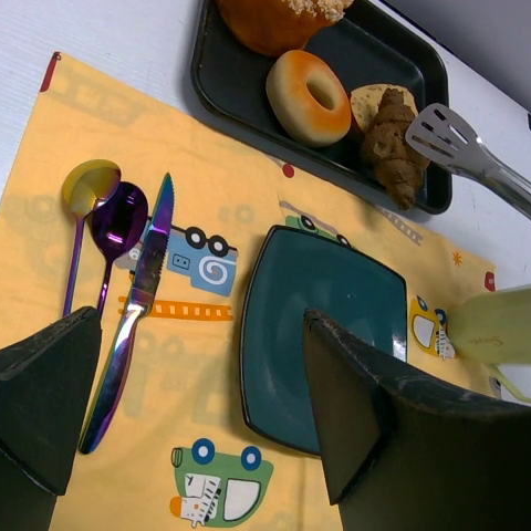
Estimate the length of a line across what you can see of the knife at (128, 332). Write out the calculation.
Real size: about 20.3 cm
Endpoints: (91, 452), (173, 191)
Apparent size = sqrt((173 - 91)^2 + (452 - 191)^2) = 274 px
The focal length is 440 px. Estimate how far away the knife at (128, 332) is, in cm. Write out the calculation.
Depth = focal length * real size / apparent size = 440 * 20.3 / 274 = 32.6 cm
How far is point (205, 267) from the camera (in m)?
0.356
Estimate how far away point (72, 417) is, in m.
0.120
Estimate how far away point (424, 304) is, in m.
0.466
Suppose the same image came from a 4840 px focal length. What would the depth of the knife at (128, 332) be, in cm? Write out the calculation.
Depth = focal length * real size / apparent size = 4840 * 20.3 / 274 = 358.6 cm
